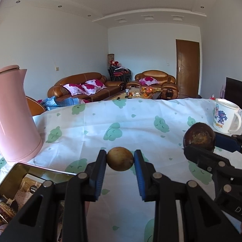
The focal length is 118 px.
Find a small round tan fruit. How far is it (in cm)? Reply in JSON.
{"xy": [120, 159], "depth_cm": 10.8}
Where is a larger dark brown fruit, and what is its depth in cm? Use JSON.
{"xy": [199, 136], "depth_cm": 10.7}
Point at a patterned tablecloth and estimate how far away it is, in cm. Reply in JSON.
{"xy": [104, 127], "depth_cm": 32.6}
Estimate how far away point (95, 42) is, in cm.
320.8
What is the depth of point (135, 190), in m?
0.161
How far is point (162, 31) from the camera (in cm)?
297.5
